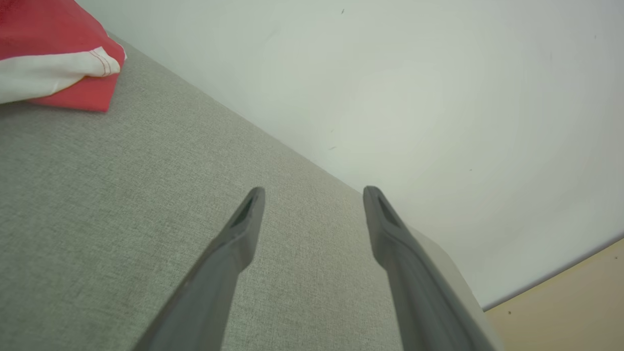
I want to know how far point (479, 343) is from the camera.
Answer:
About 5 centimetres.
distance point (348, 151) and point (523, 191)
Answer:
About 63 centimetres.
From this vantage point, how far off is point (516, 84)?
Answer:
About 60 centimetres.
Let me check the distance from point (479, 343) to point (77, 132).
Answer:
About 29 centimetres.
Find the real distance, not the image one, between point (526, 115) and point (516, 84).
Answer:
About 10 centimetres.
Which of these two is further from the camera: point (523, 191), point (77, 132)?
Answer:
Point (523, 191).
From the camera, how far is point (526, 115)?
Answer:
About 65 centimetres.
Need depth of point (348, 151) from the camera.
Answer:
About 66 centimetres.
